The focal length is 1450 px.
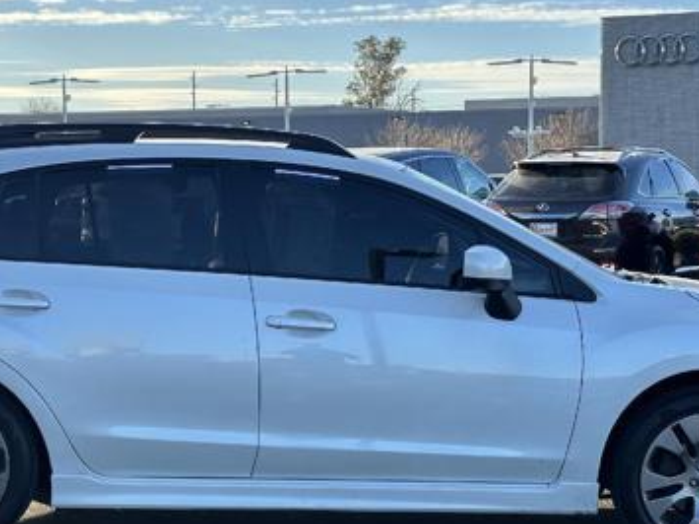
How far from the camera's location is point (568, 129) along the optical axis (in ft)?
238

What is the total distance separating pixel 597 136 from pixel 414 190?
64.9 meters

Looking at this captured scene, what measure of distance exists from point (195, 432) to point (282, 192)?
107 cm

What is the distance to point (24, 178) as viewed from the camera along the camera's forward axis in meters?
6.13

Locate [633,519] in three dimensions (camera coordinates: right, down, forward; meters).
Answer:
(1.17, 1.06, 5.93)

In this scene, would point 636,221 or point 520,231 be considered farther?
point 636,221

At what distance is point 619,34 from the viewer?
193 feet

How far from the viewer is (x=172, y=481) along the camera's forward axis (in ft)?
19.4

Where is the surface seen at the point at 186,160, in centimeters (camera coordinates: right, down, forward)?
(-69, -43, 613)

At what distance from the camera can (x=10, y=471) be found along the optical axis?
5.90m

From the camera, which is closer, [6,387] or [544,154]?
[6,387]

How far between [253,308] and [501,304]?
1.00m

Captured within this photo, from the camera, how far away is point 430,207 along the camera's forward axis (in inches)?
238

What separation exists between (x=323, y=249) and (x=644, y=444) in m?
1.54

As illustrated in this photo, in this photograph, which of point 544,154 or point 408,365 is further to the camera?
point 544,154

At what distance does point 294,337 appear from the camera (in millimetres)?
5823

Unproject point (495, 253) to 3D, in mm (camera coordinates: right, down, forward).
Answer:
(581, -35, 5780)

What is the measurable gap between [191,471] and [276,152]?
1.39 metres

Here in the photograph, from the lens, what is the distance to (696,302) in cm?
601

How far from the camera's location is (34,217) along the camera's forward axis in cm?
608

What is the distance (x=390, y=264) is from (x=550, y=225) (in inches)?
341
